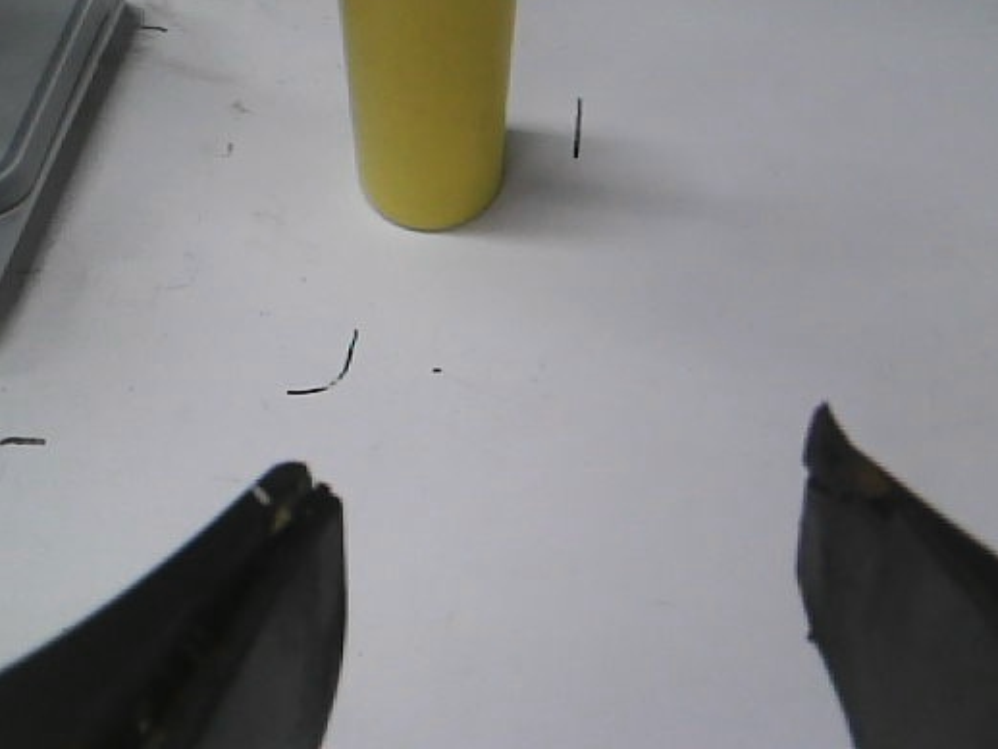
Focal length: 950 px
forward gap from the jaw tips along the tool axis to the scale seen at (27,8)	31.7 centimetres
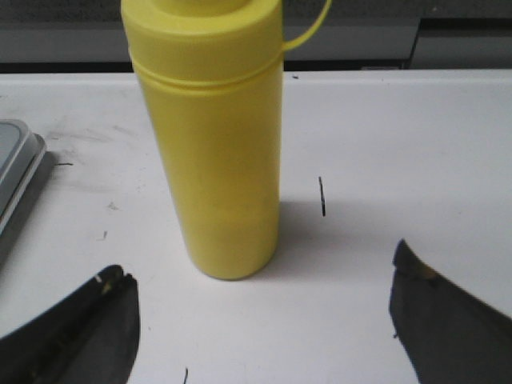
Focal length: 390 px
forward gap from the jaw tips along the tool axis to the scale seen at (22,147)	17.6 centimetres
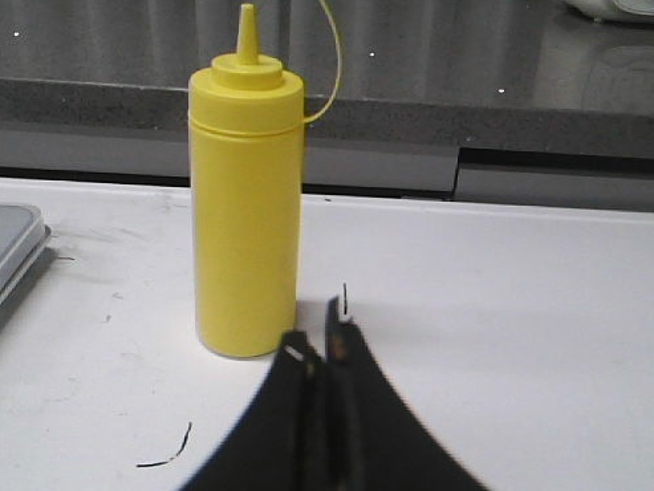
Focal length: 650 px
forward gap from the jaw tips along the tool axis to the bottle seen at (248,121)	22.0 centimetres
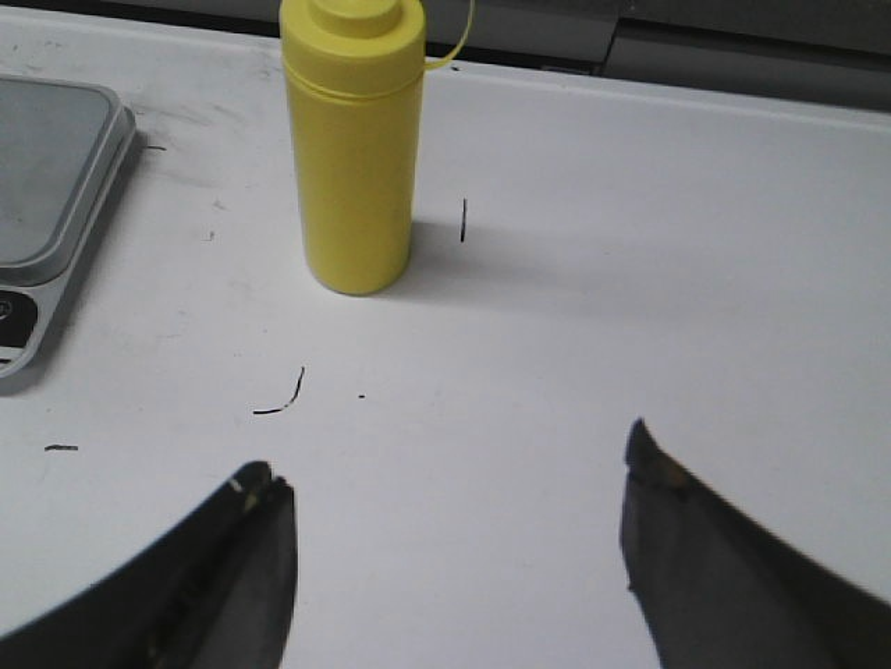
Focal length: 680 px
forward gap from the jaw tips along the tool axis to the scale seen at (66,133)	31.7 centimetres
